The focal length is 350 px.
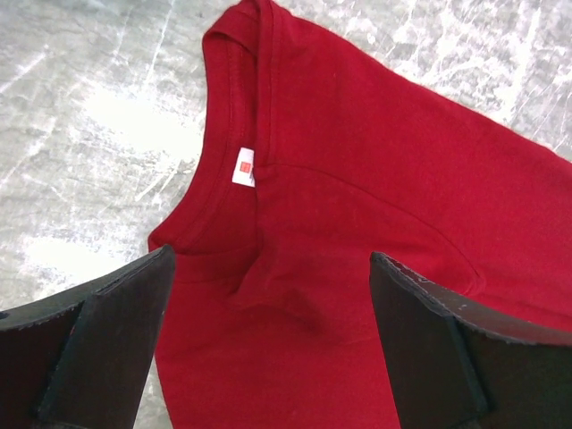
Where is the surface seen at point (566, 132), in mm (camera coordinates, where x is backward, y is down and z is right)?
(-331, -81, 270)

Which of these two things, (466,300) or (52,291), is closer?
(466,300)

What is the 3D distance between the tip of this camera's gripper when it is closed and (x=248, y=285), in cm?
8.3

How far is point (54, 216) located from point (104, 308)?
163mm

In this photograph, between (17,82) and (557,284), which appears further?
(557,284)

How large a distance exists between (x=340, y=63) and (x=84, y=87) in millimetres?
174

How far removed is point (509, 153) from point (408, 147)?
0.103 metres

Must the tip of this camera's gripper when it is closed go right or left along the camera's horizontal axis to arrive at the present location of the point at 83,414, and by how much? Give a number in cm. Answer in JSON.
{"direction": "left", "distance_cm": 4.3}

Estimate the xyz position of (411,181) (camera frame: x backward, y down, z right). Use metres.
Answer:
(-0.284, -0.028, 0.103)

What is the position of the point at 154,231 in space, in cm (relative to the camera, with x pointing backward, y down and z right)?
(-23.5, 1.0, -8.8)

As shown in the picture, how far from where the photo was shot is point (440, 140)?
0.287m

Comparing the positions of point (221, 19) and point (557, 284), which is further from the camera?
point (557, 284)

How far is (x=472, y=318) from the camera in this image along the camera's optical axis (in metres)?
0.079

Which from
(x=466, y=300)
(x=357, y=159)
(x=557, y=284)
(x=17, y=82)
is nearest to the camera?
(x=466, y=300)

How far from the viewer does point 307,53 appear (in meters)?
0.246

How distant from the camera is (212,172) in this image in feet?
0.796

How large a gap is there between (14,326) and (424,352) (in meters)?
0.092

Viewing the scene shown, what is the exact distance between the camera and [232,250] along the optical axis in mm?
252

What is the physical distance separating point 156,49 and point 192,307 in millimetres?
176

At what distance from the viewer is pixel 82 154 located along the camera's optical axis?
0.727ft

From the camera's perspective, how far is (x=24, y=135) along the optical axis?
21.2cm

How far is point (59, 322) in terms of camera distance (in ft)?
0.246

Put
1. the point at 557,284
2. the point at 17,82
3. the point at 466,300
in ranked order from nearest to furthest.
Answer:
1. the point at 466,300
2. the point at 17,82
3. the point at 557,284

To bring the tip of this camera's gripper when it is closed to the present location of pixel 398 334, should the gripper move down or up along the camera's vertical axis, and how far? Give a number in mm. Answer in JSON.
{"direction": "down", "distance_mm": 20}

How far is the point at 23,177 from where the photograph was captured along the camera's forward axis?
21.4cm

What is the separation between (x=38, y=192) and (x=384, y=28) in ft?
0.896

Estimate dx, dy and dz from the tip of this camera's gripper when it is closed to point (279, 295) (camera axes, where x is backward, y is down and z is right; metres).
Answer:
(-0.091, 0.036, 0.002)
